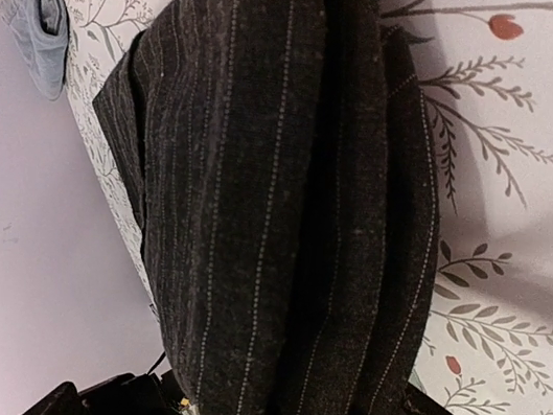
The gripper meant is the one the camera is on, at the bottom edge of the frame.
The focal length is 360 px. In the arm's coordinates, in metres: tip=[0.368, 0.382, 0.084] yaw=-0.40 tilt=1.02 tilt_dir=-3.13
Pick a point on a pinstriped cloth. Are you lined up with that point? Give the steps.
Pinstriped cloth: pixel (242, 112)
Spot straight below the gripper: (393, 277)
Gap right in the picture ~ -0.027 m
Gap up in the picture ~ 0.069 m
Picture right, in the arm's axes = (cos(yaw), sin(yaw)) = (cos(-0.40), sin(-0.40)) = (0.921, -0.389)
Picture up, in the arm's axes = (-sin(yaw), cos(yaw)) = (0.389, 0.921)
Move = gap right * picture right + gap up * picture up = -0.027 * (0.921, -0.389) + 0.069 * (0.389, 0.921) = (0.002, 0.074) m
Target = tip + move = (0.368, 0.382) + (0.002, 0.074) = (0.370, 0.456) m
Length of the move = sqrt(0.002**2 + 0.074**2) = 0.074 m
Lined up (within 0.02 m)? 0.074 >= 0.02, so no
